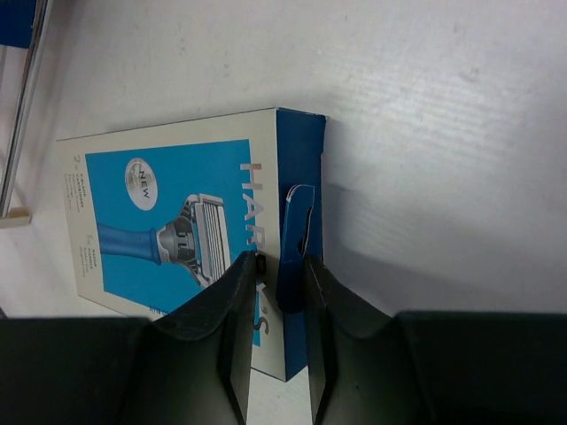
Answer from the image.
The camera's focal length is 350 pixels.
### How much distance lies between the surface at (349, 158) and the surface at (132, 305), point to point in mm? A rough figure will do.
157 mm.

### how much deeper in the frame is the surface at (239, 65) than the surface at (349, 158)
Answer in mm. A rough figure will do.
27 mm.

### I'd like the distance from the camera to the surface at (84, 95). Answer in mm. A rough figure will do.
271 mm.

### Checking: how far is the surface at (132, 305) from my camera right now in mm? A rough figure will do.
212 mm.

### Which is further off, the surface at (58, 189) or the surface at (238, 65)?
The surface at (58, 189).

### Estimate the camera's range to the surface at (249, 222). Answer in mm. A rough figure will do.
146 mm.

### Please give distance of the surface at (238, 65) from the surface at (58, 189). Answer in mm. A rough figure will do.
245 mm.

